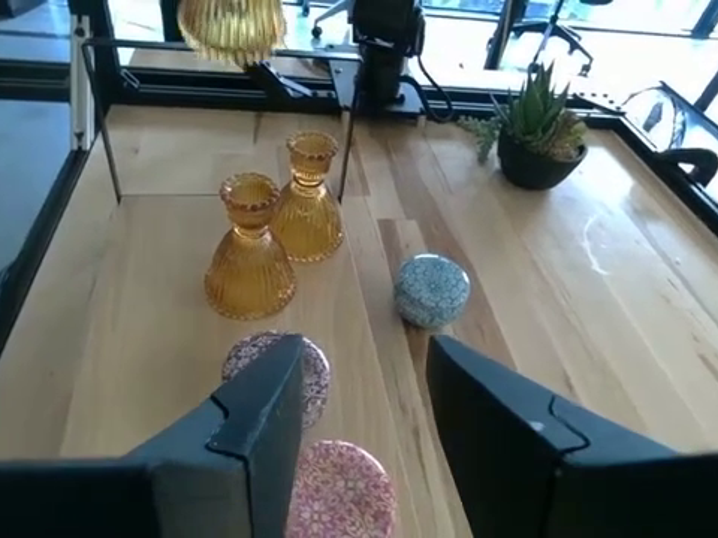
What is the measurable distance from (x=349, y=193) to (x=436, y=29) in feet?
10.608

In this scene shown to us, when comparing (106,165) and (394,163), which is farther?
(394,163)

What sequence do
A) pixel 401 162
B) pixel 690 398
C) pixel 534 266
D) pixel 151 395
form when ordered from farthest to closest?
pixel 401 162
pixel 534 266
pixel 690 398
pixel 151 395

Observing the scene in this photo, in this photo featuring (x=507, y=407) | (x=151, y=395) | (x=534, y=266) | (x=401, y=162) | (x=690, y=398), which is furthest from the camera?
(x=401, y=162)

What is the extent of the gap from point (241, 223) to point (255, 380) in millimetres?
253

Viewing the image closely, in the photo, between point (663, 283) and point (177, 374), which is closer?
point (177, 374)

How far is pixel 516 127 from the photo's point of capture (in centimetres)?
56.2

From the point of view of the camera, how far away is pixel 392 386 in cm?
38.2

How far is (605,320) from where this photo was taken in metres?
0.469

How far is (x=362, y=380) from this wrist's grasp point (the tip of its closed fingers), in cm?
22.6

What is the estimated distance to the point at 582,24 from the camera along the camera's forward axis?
3742 mm

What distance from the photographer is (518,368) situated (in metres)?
0.414

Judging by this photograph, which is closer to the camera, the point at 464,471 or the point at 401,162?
the point at 464,471

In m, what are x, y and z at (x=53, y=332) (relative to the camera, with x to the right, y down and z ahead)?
(-0.242, 0.050, 0.364)

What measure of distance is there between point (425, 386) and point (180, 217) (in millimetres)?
252

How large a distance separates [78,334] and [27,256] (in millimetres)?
109

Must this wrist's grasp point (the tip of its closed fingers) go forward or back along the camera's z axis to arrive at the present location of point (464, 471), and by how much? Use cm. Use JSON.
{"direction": "back", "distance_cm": 2.3}

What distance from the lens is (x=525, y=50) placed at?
3.385 meters

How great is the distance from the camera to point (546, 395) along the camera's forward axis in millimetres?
77

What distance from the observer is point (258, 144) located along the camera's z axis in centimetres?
59.6

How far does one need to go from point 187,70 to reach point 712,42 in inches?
187.07

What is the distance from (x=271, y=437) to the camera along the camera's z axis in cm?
6.9

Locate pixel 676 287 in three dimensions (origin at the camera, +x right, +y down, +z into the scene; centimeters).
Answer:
(32.8, 1.9, 51.9)

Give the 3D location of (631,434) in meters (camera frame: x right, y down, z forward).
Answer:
(0.036, 0.022, 0.066)

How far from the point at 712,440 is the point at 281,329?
0.347 meters

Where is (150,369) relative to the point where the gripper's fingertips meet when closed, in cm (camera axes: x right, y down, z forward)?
(-14.0, 4.7, 19.7)

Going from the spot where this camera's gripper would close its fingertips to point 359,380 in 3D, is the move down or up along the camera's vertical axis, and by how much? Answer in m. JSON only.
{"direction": "down", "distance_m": 0.057}
